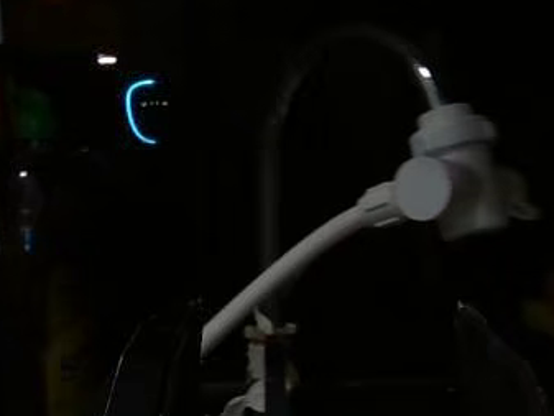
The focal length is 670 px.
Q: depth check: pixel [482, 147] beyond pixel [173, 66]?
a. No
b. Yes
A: a
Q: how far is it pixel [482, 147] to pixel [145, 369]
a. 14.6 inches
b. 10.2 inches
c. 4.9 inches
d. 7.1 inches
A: b
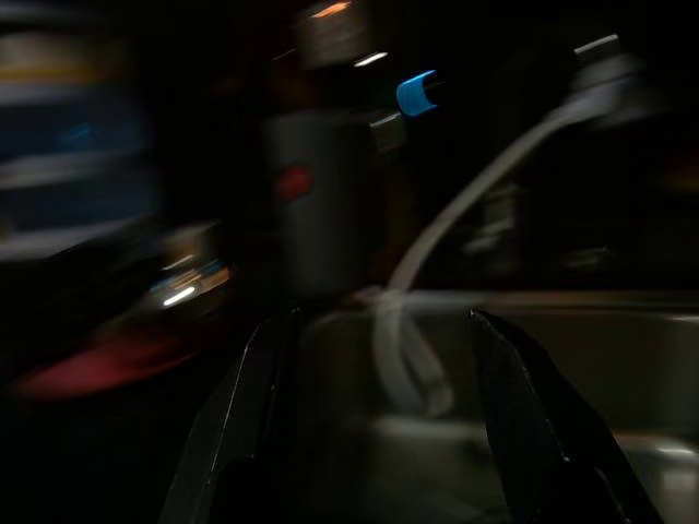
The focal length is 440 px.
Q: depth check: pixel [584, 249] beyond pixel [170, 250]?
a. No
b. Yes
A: a
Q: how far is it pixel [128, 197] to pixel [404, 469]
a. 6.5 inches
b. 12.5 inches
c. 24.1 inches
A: c
